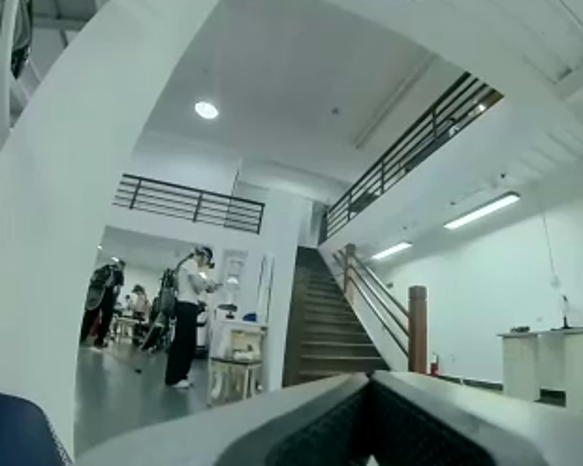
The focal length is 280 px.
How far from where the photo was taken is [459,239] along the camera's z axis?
353.3cm

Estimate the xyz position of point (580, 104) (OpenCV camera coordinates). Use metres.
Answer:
(2.206, -1.071, 1.398)

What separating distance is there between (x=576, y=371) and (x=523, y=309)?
3.274 ft

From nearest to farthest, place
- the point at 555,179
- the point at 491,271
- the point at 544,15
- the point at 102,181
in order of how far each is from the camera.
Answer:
the point at 102,181, the point at 544,15, the point at 555,179, the point at 491,271

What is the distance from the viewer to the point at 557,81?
136.8 centimetres

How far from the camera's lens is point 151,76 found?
0.788 meters

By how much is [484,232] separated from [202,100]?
16.301 ft

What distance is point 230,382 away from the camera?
2.346 m

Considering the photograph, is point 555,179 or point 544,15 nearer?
point 544,15

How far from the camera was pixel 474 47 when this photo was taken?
1.303 m

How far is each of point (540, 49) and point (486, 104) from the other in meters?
0.892

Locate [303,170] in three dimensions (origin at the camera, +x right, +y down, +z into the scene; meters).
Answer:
(0.241, -1.362, 6.074)

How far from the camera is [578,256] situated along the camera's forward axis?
191.3cm

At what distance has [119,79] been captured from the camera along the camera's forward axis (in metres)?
0.626

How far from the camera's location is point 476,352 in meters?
2.886

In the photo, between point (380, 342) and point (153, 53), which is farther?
point (380, 342)

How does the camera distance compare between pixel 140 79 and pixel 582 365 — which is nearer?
pixel 140 79

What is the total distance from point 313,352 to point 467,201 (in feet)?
8.935

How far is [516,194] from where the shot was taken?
8.968 ft

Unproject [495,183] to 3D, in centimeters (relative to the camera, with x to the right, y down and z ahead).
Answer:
(246.9, -63.9, 287.1)

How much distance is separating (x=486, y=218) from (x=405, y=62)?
2.383 metres

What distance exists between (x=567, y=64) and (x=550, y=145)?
3.612ft

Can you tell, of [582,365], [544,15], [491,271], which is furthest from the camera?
[491,271]
